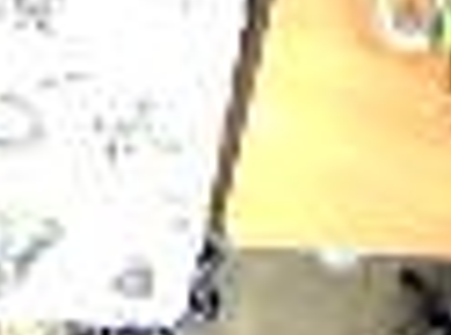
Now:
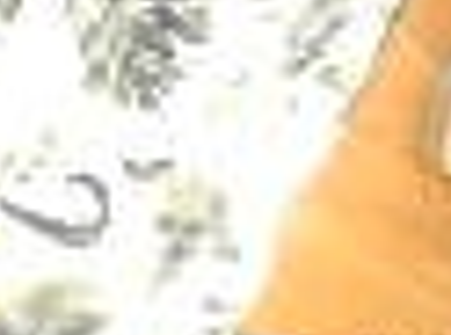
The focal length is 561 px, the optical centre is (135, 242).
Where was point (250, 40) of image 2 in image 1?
out of view
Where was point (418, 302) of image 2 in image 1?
[414, 186]
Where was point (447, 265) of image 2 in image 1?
[437, 146]
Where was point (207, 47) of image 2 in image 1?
out of view
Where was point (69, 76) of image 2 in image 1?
out of view
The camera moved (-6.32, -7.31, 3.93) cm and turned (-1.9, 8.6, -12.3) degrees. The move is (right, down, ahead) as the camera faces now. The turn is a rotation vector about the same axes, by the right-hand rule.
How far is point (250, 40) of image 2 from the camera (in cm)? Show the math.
Match in image 1: out of view, so can't triangulate
Depth ~ 22.4 cm
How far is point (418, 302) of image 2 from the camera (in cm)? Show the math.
Match in image 1: (414, 186)
Lens distortion: too large to triangulate
Depth ~ 48.9 cm
